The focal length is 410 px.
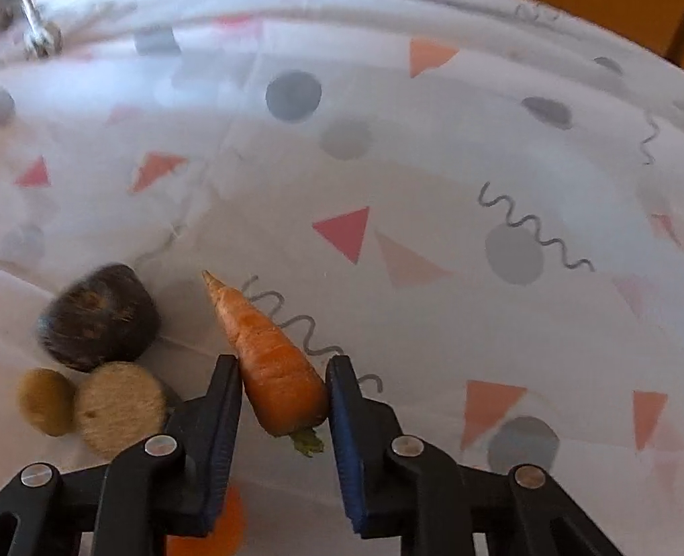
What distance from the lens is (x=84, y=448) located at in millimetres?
128

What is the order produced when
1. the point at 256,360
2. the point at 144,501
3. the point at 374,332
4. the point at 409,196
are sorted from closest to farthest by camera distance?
the point at 144,501 < the point at 256,360 < the point at 374,332 < the point at 409,196

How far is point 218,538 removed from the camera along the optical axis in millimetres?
99

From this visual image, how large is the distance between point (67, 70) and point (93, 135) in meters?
0.059

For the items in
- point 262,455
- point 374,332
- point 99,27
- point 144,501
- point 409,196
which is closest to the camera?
point 144,501

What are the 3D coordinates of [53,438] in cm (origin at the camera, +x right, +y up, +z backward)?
(-11.4, -6.8, -12.8)

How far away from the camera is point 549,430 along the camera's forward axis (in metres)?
0.140

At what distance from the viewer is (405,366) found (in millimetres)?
151

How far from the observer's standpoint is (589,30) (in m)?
0.224

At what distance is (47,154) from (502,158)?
0.253 metres

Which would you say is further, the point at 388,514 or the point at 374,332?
the point at 374,332

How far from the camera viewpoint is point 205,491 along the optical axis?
0.068m

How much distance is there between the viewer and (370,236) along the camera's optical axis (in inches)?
6.86

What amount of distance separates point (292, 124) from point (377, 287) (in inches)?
3.76

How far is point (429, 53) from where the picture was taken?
179 millimetres

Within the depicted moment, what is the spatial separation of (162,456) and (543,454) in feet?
0.441

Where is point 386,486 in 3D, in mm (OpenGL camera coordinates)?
(10, -41, -74)

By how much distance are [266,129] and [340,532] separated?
18.3 cm

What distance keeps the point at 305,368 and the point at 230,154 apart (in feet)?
0.410

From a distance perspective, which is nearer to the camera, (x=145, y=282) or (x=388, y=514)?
(x=388, y=514)

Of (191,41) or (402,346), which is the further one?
(191,41)

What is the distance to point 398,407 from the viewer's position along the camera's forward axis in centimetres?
14.4

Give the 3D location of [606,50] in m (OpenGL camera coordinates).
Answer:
(0.203, 0.159, -0.224)
